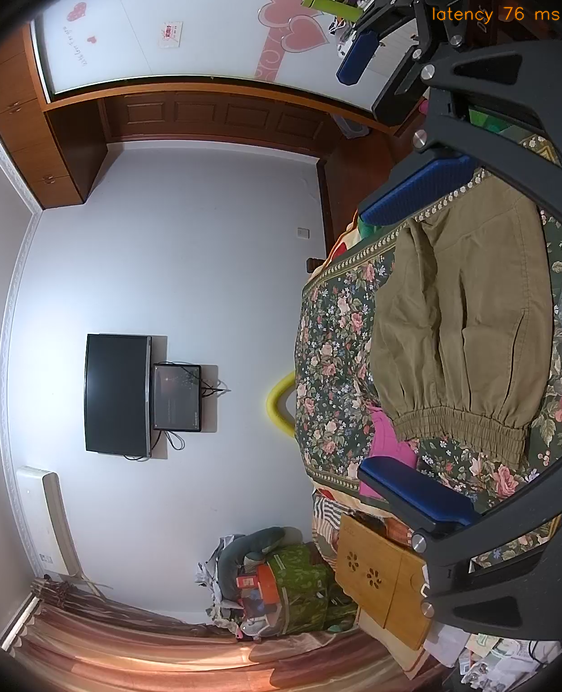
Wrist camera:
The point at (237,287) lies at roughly 180 cm from the camera.
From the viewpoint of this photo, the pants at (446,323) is 37 cm away.
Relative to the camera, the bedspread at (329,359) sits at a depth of 92 cm.
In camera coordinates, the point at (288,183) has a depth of 210 cm.
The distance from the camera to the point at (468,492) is 34 cm.
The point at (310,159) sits 218 cm from the camera.
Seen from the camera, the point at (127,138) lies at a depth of 164 cm.
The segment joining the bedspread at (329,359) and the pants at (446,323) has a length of 56 cm.
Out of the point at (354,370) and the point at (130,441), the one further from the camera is the point at (130,441).
